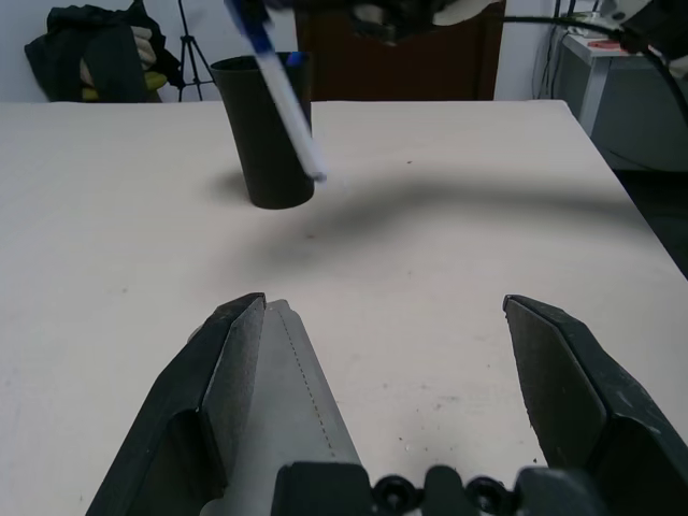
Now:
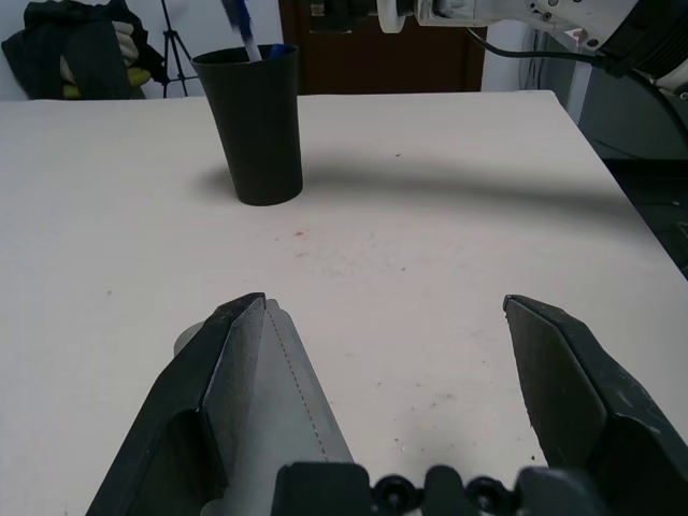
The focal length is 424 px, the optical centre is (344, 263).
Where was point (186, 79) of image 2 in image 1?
[201, 83]
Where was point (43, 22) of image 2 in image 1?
[65, 26]
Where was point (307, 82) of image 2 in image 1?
[320, 87]
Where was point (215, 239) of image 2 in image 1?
[228, 240]
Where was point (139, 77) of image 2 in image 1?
[155, 81]
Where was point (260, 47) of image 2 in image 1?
[279, 55]
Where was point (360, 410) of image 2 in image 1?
[366, 409]
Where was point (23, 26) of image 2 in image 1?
[45, 30]
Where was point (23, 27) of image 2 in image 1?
[45, 31]
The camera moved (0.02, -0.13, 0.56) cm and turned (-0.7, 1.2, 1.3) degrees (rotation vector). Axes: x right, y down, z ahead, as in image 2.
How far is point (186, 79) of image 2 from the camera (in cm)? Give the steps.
Same point in image 1: (201, 83)
Lens distortion: small
Corrected for the turn = (201, 83) rotated by (0.7, -1.2, -1.3) degrees = (186, 79)
Parallax in x = 186 - 186 = 0 px, too small to triangulate
Depth by eye: about 218.8 cm
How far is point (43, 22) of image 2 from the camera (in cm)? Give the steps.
Same point in image 1: (65, 26)
Lens distortion: small
Corrected for the turn = (65, 26) rotated by (0.7, -1.2, -1.3) degrees = (45, 22)
Parallax in x = 45 - 43 = 2 px, too small to triangulate
Depth by eye: about 136.8 cm
